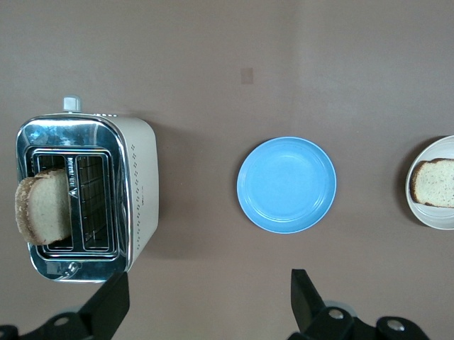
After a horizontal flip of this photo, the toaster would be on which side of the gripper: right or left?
Right
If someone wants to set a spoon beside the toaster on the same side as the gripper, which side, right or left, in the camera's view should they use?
Right
